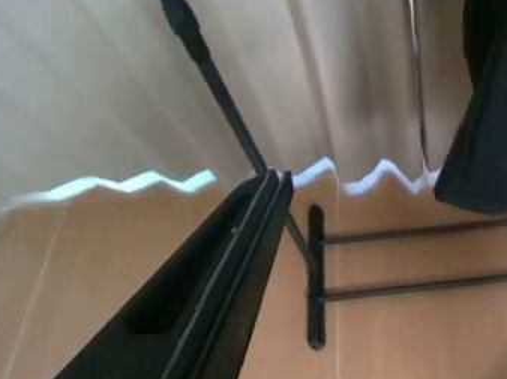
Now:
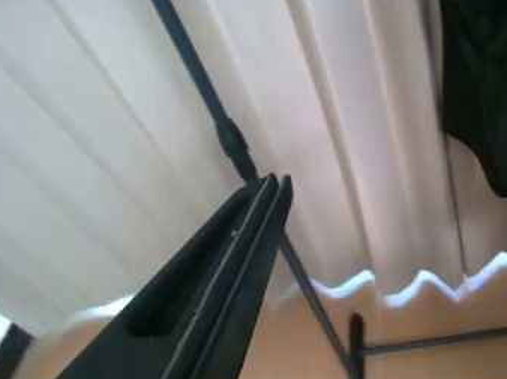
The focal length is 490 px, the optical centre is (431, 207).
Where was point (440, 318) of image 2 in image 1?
[398, 209]
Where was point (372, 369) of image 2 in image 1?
[331, 258]
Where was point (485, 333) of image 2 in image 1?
[442, 227]
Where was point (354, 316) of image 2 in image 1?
[313, 207]
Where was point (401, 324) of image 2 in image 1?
[360, 214]
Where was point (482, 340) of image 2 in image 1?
[439, 234]
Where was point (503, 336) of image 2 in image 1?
[459, 231]
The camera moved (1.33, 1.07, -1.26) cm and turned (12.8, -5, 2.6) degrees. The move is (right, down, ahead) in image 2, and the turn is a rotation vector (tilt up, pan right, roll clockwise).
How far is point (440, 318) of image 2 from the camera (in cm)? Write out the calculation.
Match in image 1: (398, 209)
Lens distortion: small
Without the rotation = (398, 209) rotated by (-12.8, 5, -2.6) degrees = (443, 321)
Parallax in x = 443 − 440 = 3 px, too small to triangulate
Estimated depth ≈ 143.6 cm
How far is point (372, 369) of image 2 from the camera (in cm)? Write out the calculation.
Match in image 1: (331, 258)
Lens distortion: small
Without the rotation = (331, 258) rotated by (-12.8, 5, -2.6) degrees = (376, 376)
Parallax in y = 376 − 369 = 7 px, too small to triangulate
Estimated depth ≈ 136.4 cm
